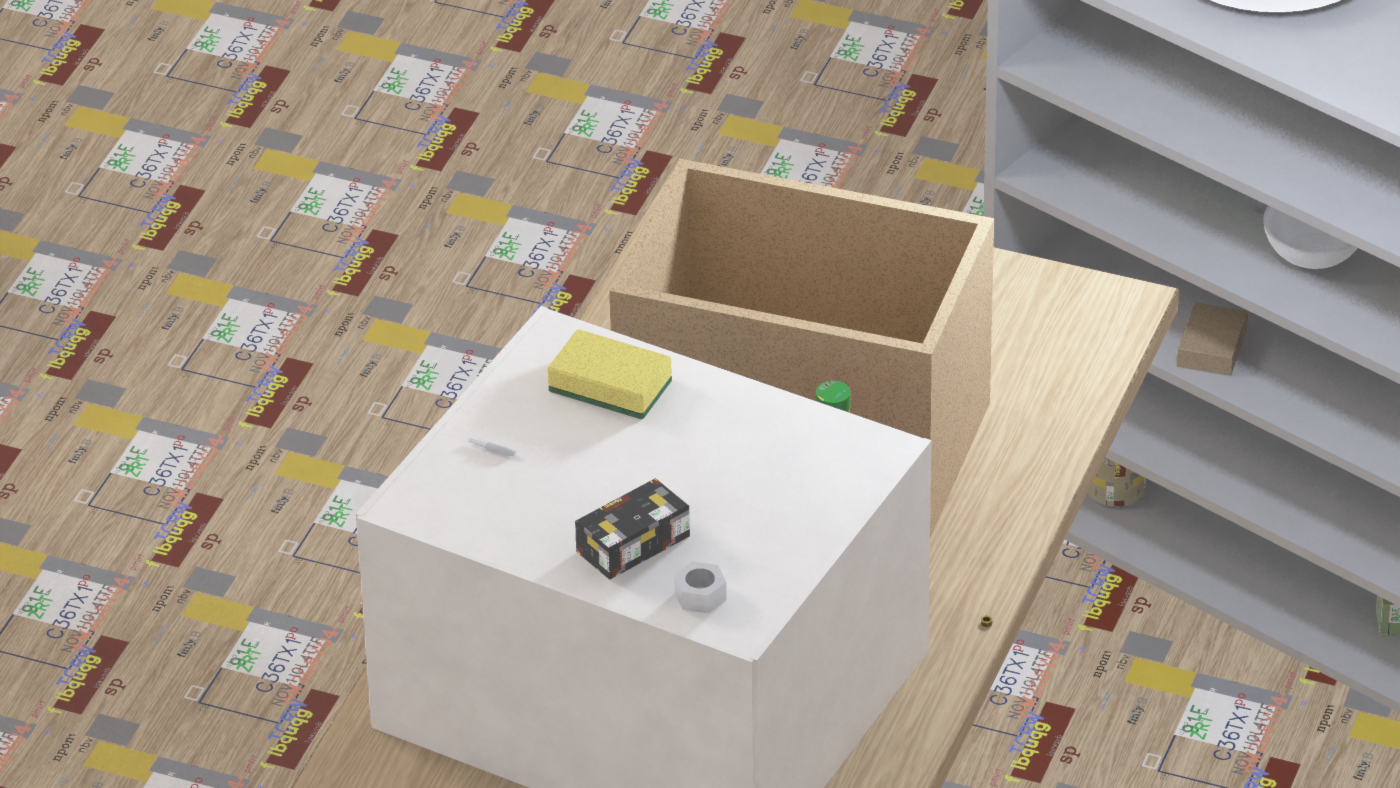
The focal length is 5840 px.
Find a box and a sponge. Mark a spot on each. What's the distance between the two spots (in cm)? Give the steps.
Box: at (632, 528), depth ≈ 487.6 cm
Sponge: at (610, 374), depth ≈ 504.1 cm
Difference in the image plane ≈ 13.1 cm
Depth difference = 504.1 - 487.6 = 16.5 cm
Total distance = sqrt(difference in the image plane^2 + depth difference^2) = sqrt(13.1^2 + 16.5^2) = 21.1 cm
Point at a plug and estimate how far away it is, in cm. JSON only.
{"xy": [494, 447], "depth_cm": 500.2}
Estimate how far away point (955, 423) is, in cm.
529.3
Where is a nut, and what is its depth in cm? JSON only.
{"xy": [698, 579], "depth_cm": 486.8}
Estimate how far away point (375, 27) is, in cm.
718.9
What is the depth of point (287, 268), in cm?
683.3
